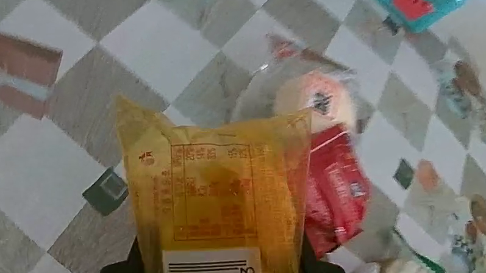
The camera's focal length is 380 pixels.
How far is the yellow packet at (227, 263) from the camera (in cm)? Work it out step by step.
True size ≈ 4.1 cm
Edge pixels: (144, 263), (298, 263)
Apparent size = 298 − 144 = 154 px
Depth = focal length × true size / apparent size = 380 × 4.1 / 154 = 10.1 cm
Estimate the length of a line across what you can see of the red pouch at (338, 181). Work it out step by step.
True size ≈ 7.8 cm
Edge pixels: (334, 248), (342, 128)
Apparent size = √((342 − 334)² + (248 − 128)²) = 120 px
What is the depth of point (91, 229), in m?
0.202
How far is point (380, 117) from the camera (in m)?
0.310
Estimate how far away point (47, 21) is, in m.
0.233
